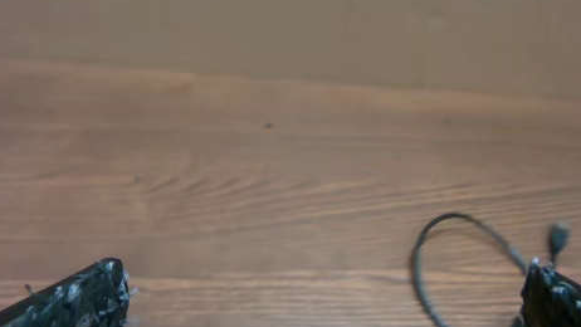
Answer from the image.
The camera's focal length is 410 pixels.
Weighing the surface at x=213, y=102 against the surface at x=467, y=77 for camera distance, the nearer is the surface at x=213, y=102.
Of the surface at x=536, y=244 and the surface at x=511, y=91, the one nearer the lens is the surface at x=536, y=244.
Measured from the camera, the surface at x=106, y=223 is 37.6 centimeters away.
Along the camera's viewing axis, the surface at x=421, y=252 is 37.9 centimeters out.
